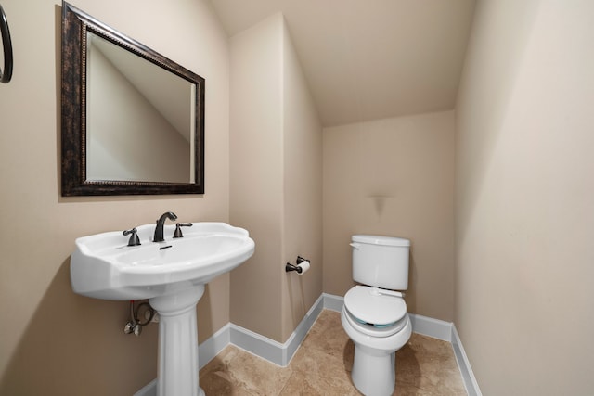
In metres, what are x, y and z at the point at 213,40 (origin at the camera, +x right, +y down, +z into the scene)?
(-0.54, -1.02, 1.34)

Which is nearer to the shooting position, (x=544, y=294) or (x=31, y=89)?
(x=544, y=294)

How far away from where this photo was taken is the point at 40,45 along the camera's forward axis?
0.73 meters

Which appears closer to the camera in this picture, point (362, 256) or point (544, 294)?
point (544, 294)

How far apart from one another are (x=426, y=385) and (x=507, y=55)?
1.63m

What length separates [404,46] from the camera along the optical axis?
127 cm

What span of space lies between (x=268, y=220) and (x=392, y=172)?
108 centimetres

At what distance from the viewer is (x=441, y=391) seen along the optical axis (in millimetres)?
1129

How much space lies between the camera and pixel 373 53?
1.33m

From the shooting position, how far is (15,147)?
68 cm

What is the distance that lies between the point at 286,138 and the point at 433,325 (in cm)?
174

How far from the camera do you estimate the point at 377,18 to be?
1189 mm

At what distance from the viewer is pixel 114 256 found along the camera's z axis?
756 millimetres

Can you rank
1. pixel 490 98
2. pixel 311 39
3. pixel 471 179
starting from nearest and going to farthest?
1. pixel 490 98
2. pixel 471 179
3. pixel 311 39

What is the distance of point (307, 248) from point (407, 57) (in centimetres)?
146

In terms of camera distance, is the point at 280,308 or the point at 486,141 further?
the point at 280,308

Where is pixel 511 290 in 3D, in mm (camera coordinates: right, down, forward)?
(736, 318, 710)

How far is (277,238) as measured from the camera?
1.27 meters

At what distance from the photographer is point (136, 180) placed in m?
1.00

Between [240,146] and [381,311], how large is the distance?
133cm

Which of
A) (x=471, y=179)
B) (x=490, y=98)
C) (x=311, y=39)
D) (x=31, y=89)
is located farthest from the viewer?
(x=311, y=39)

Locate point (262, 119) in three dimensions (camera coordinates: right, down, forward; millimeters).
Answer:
(-217, -492, 1293)

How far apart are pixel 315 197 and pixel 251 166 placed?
65cm
